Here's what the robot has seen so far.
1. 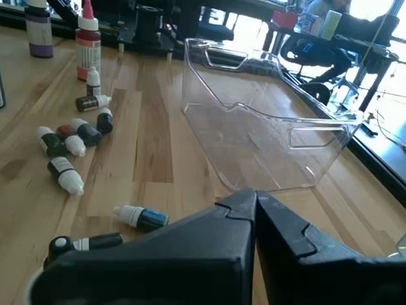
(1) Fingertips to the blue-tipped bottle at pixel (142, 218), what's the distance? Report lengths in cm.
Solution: Distance is 15.6cm.
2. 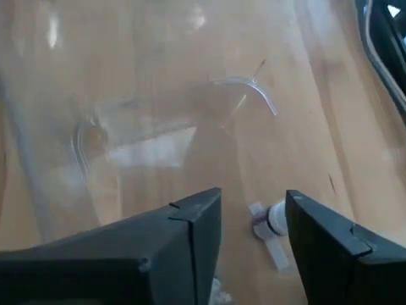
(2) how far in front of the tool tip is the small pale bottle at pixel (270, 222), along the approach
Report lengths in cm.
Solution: That'd be 5.0cm.
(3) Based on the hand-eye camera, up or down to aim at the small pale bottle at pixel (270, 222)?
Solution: Shift down.
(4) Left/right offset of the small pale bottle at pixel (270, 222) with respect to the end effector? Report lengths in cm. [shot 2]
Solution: Estimate: 1.4cm to the right.
